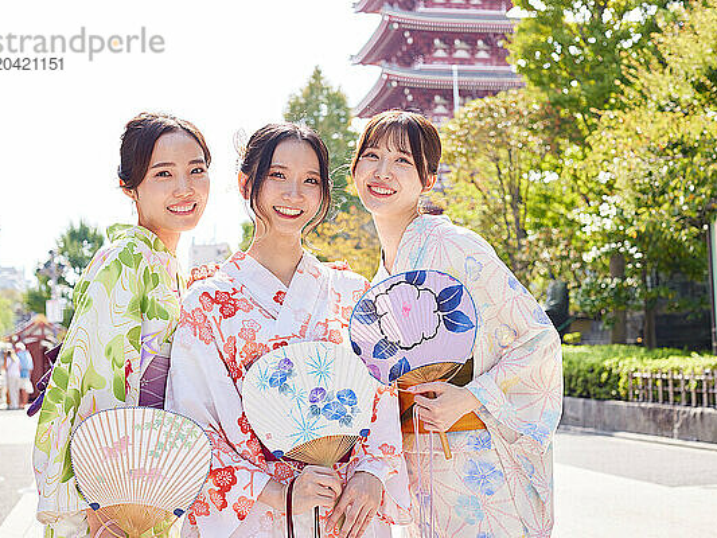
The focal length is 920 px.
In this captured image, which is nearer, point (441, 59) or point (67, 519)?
point (67, 519)

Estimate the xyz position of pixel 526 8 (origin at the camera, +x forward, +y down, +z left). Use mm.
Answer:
(17920, -5105, -3298)

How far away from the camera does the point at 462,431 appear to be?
2.60 meters

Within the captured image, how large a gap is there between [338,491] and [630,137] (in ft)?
34.7

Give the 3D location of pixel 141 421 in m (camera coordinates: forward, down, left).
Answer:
(2.15, 0.36, 0.51)

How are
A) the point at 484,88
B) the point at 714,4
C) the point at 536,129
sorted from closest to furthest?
the point at 714,4 → the point at 536,129 → the point at 484,88

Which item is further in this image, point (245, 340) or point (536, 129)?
point (536, 129)

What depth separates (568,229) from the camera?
704 inches

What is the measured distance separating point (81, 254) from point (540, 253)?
35.7 meters

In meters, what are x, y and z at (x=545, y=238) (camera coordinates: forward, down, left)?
(18.33, -0.61, -3.75)

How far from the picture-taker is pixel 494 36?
34.5m

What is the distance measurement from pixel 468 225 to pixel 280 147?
16956 millimetres

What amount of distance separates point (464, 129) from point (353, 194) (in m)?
15.5

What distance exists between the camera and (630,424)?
506 inches

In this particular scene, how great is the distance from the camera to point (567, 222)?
57.9 ft

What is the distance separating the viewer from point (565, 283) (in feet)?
56.0

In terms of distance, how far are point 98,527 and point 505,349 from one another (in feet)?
3.98

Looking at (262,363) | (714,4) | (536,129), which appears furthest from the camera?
(536,129)

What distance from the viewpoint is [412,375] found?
7.91 ft

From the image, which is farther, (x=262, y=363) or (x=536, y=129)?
(x=536, y=129)

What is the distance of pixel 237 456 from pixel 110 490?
31 cm

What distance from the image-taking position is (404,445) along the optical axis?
259 centimetres

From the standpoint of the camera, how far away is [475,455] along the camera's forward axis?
2.60 m
